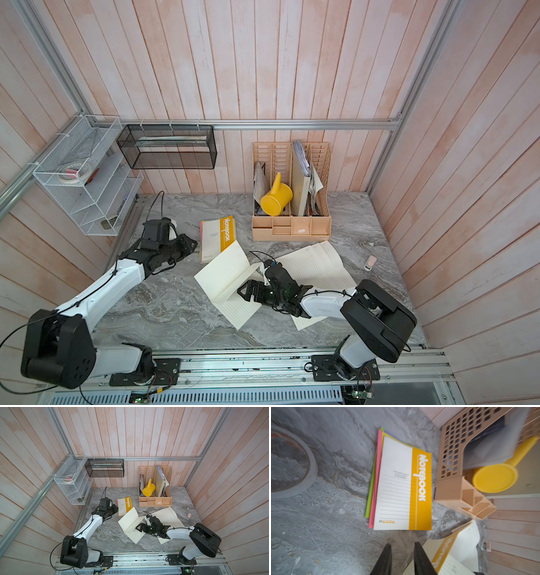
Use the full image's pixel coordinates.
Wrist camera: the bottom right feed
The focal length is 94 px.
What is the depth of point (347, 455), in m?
0.196
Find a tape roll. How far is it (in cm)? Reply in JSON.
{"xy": [310, 469], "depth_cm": 14.5}
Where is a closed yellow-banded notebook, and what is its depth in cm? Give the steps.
Position in the image: (401, 488)
Endpoints: (400, 529), (401, 441)
Span in pixels = √((401 - 400)² + (529 - 441)²) = 88 px
Physical span ≈ 20.1 cm
Depth = focal length × physical span / span in pixels = 94 × 20.1 / 88 = 21.5 cm
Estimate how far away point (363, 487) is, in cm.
20.6
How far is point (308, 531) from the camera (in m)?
0.153
